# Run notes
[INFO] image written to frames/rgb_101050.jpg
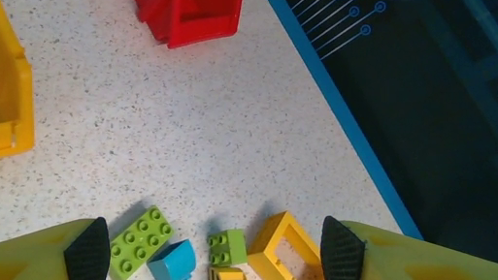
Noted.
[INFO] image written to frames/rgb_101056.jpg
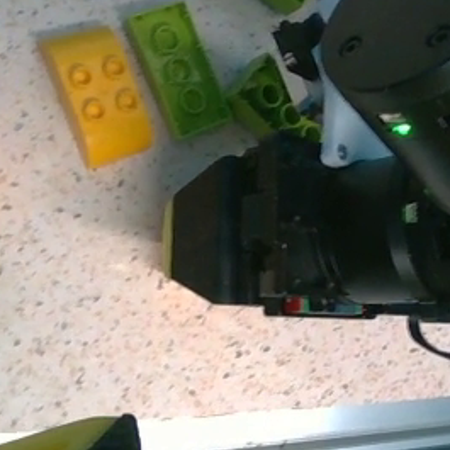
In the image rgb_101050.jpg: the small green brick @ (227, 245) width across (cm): 3.8
